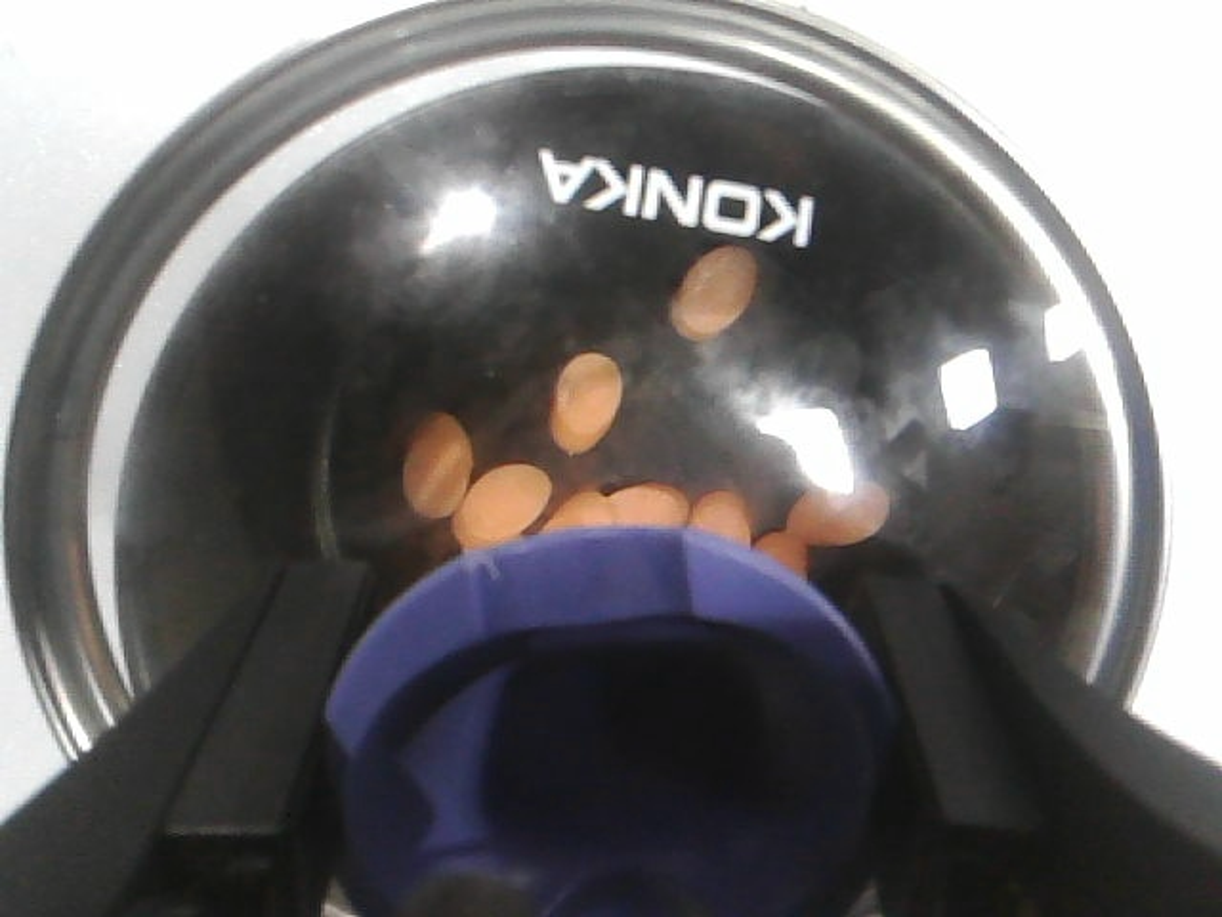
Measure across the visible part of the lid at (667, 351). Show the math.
True size ≈ 18.0 cm
Edge pixels: (25, 384), (1120, 329)
Size in the image = √((1120 - 25)² + (384 - 329)²) = 1096 px
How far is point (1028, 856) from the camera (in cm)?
7.8
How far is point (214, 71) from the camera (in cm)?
23.4
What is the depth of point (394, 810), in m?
0.088
